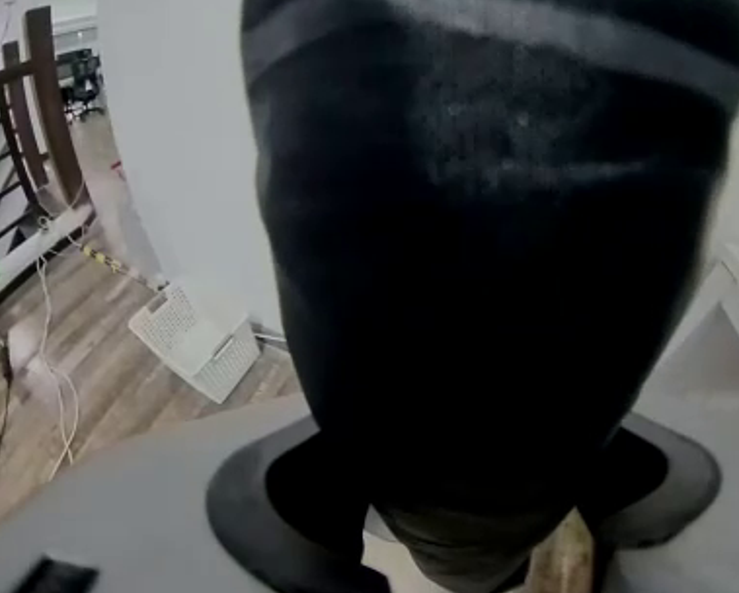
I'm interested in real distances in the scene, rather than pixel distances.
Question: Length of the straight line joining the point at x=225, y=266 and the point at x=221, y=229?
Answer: 13.9 cm

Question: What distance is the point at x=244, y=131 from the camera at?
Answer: 54.1 cm

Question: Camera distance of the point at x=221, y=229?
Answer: 77.0 cm

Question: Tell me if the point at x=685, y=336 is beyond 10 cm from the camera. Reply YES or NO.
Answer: YES

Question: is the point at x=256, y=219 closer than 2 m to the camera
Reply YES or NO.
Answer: YES

